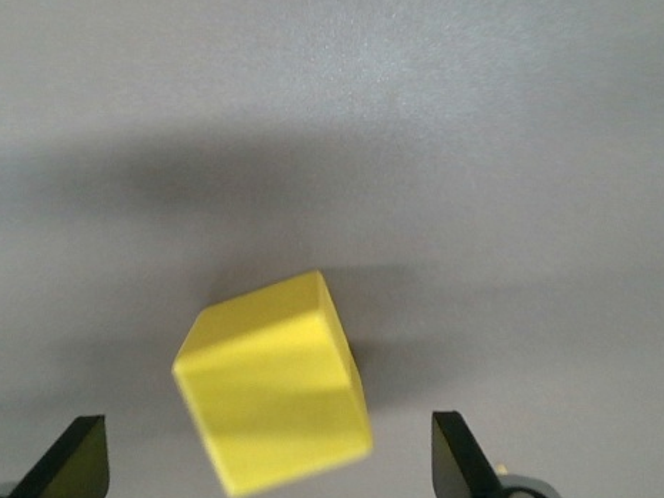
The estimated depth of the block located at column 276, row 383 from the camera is 6.4 in.
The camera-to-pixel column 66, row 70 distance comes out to 7.4 in.
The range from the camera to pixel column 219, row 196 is 7.9 in.
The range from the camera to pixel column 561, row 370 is 8.7 in.
